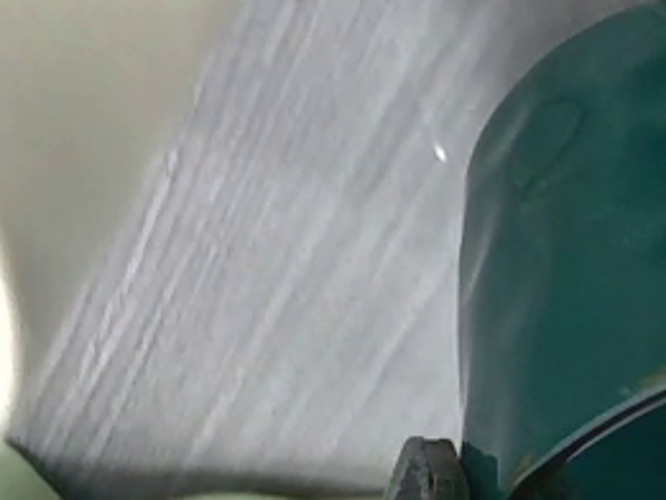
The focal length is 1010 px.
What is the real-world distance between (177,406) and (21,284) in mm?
194

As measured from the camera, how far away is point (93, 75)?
117mm

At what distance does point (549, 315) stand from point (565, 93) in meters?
0.043

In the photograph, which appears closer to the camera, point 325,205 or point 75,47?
point 75,47

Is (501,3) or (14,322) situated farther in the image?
(501,3)

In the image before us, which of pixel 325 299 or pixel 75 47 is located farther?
pixel 325 299

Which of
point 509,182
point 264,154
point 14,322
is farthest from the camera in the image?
point 264,154

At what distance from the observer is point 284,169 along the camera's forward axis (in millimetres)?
236

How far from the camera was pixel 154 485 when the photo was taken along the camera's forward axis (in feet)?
1.028

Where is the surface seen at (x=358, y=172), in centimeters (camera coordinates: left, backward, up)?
(-0.6, -23.2, 1.7)

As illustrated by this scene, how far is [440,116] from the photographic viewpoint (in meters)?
0.218

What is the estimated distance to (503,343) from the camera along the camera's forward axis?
0.404 feet

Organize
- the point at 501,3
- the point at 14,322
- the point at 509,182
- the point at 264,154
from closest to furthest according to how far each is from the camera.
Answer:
the point at 14,322 → the point at 509,182 → the point at 501,3 → the point at 264,154

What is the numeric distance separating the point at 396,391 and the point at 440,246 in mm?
50

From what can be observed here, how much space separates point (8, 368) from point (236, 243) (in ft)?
0.489

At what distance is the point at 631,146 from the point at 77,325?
19.1 centimetres

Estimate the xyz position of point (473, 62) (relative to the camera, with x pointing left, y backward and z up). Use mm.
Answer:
(-29, -209, 39)

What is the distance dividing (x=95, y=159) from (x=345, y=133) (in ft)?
0.374

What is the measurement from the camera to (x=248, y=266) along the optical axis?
25.5cm

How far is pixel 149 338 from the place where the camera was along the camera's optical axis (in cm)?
27.8

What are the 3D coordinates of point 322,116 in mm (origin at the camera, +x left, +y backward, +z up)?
(1, -226, 29)

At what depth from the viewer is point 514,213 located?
0.137 metres

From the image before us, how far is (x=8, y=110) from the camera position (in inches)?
3.93
